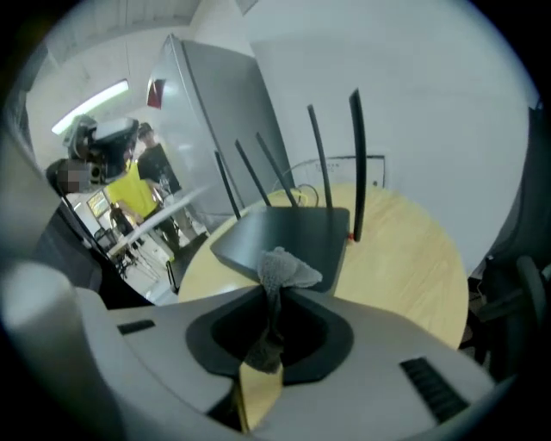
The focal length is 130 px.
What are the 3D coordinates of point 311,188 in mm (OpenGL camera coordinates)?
(133, 118, -471)

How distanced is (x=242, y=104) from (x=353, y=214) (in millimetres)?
670

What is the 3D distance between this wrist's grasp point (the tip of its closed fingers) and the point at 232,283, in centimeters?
15.0

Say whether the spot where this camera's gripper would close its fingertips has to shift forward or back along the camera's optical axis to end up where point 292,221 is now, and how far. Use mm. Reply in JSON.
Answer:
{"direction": "forward", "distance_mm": 139}

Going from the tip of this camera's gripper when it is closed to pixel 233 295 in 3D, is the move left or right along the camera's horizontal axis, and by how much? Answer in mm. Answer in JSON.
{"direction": "left", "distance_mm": 21}

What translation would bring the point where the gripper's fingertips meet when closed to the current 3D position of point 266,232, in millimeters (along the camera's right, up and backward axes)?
(-10, 29, -138)

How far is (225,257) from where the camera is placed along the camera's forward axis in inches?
8.79

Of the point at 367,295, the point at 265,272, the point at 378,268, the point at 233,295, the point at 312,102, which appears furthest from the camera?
the point at 312,102

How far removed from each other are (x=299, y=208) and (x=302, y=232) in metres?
0.082

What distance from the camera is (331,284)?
127 mm

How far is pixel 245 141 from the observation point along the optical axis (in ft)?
1.785

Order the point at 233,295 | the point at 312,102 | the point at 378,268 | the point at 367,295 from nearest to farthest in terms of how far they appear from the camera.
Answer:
1. the point at 233,295
2. the point at 367,295
3. the point at 378,268
4. the point at 312,102

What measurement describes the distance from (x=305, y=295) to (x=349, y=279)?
0.130 metres

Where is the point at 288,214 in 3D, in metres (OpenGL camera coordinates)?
(0.028, 0.010, -0.269)

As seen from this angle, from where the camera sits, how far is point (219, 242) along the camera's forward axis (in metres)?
0.266

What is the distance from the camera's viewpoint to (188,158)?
50.5 centimetres

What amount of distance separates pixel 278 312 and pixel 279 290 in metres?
0.019

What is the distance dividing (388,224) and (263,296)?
0.280 meters

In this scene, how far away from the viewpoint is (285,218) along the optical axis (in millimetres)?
263

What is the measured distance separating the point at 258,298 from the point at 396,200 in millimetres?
396

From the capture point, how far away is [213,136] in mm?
410

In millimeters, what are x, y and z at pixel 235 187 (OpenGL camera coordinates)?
(-166, 134, -520)

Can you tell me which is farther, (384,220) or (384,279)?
(384,220)

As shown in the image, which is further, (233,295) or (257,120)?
(257,120)

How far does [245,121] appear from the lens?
0.524m

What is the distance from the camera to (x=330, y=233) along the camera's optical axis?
188mm

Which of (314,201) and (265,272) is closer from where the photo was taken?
(265,272)
